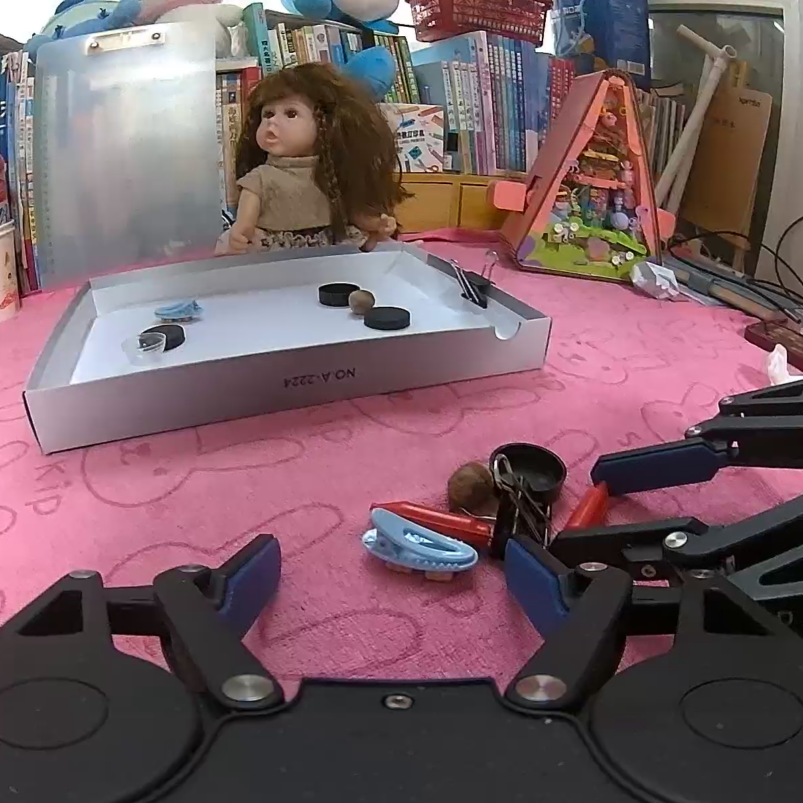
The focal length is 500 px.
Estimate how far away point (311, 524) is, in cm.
18.8
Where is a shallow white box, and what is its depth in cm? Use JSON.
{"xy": [274, 363], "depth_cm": 23.6}
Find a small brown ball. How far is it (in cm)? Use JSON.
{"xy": [472, 491], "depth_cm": 19.3}
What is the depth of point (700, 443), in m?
0.17
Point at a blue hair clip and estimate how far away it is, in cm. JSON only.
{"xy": [405, 545], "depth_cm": 16.4}
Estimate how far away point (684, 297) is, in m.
0.52
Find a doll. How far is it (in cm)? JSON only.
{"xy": [316, 155], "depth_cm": 45.9}
